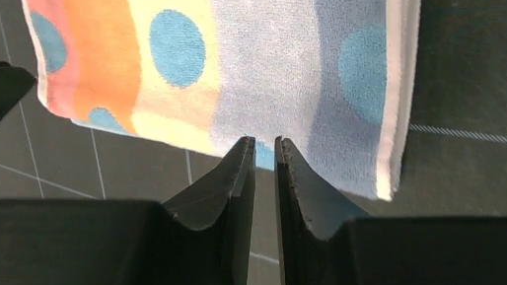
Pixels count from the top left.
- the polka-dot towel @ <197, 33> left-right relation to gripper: left
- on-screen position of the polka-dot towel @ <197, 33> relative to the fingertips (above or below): above
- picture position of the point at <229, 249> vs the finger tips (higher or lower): lower
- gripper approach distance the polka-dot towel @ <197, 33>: 0.082 metres
